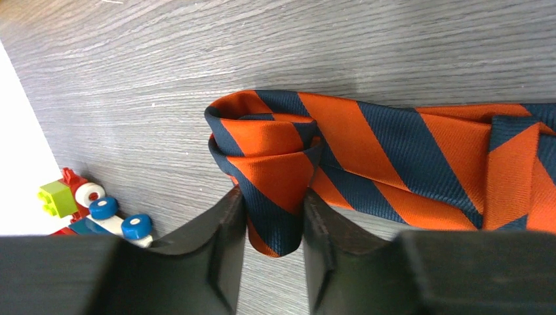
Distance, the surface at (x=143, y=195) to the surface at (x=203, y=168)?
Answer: approximately 110 millimeters
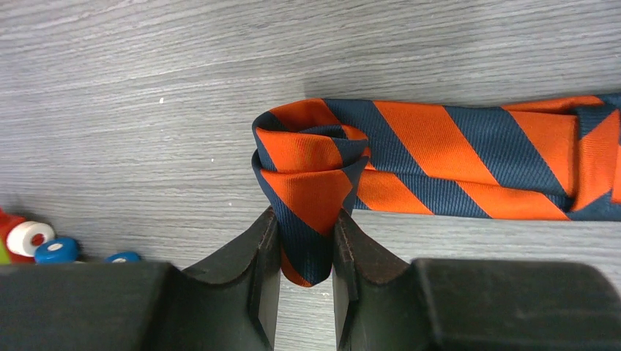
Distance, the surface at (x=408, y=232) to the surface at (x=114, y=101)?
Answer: approximately 195 millimeters
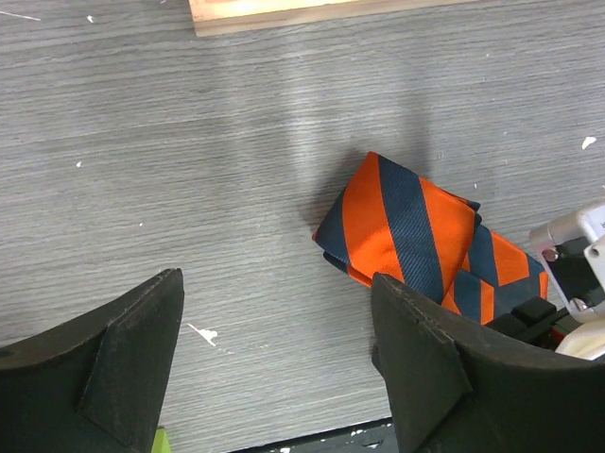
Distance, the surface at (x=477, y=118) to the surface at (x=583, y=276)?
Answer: approximately 127 millimeters
